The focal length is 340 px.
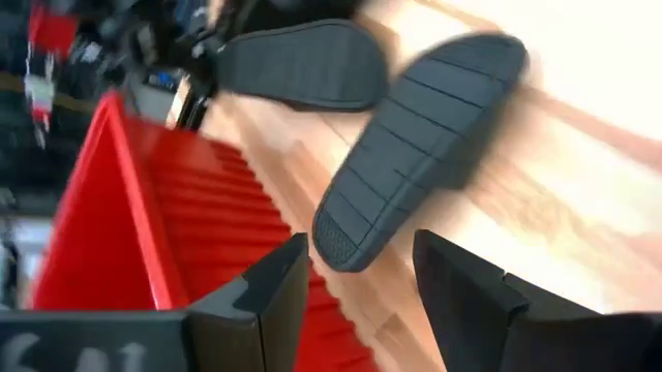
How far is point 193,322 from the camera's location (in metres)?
0.035

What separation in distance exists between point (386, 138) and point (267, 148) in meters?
0.283

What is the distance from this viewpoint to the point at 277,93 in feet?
1.357

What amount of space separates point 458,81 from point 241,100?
0.442 m

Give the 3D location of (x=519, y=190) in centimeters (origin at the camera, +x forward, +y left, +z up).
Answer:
(27.4, -15.3, -0.1)

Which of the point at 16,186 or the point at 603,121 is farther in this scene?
the point at 16,186

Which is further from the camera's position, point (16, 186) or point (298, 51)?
point (16, 186)

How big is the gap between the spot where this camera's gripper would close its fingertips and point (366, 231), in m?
0.179

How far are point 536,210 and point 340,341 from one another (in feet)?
0.725

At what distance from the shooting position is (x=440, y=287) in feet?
0.282

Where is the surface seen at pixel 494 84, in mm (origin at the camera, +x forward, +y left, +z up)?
(249, -121, 78)

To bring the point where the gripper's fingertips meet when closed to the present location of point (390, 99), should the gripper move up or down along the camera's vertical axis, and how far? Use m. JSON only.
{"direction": "up", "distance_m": 0.102}

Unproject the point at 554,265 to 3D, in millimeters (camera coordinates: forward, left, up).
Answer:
(251, -167, -58)

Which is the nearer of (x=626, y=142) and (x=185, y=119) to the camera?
(x=626, y=142)

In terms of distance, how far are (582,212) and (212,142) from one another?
0.502 meters

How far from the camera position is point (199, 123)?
28.66 inches

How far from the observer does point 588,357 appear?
0.043 metres

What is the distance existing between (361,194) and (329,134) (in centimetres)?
16.1

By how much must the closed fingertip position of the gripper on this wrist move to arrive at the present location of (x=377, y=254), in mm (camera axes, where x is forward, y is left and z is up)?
(186, -28, -39)

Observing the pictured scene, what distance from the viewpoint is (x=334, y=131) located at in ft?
1.425

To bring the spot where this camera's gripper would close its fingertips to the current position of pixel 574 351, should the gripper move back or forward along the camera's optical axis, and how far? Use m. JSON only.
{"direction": "back", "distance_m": 0.065}

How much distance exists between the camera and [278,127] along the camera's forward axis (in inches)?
20.49

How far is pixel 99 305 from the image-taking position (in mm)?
651

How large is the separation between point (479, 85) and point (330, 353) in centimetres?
26.9

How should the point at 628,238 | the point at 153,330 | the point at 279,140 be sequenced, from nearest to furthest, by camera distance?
the point at 153,330
the point at 628,238
the point at 279,140

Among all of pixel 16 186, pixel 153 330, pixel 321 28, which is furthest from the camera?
pixel 16 186

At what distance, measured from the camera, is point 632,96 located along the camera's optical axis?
0.759ft
